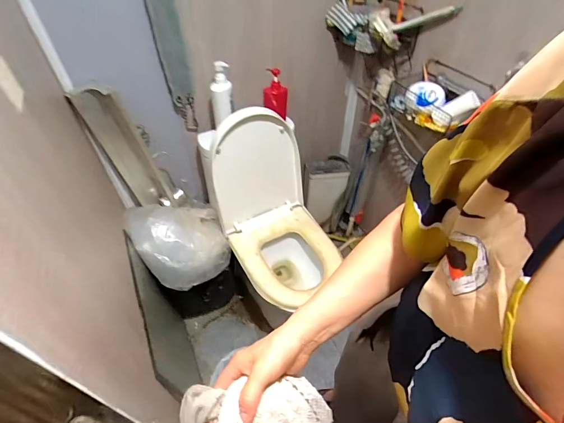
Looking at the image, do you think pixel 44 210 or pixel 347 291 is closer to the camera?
pixel 347 291

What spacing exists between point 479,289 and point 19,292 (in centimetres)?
42.0

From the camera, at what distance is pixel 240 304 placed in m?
1.502

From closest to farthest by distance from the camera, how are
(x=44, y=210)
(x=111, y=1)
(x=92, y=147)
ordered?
1. (x=44, y=210)
2. (x=111, y=1)
3. (x=92, y=147)

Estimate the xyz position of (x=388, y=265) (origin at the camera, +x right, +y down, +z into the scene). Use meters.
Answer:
(0.135, 0.068, 0.407)

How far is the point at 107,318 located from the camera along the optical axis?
0.554 metres

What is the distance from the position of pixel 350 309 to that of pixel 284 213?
93.7cm

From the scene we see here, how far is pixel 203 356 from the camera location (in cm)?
136.5

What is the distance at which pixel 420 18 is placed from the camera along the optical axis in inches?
39.64

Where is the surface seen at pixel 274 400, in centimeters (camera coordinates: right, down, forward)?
(-0.8, 22.2, 37.5)

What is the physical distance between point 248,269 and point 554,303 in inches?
40.25

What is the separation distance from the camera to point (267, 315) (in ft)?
4.726

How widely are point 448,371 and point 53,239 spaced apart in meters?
0.527

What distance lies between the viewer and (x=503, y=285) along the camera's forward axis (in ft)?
0.718

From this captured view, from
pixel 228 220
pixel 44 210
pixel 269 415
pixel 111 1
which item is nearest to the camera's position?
pixel 269 415

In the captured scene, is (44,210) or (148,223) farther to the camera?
(148,223)

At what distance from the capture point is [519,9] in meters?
0.811

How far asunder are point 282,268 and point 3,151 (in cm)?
115.0

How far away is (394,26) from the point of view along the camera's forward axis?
1046mm

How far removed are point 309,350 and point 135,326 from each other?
1.681 feet

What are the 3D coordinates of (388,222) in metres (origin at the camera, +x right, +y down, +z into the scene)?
(0.144, 0.015, 0.432)

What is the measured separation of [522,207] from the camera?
0.706 ft
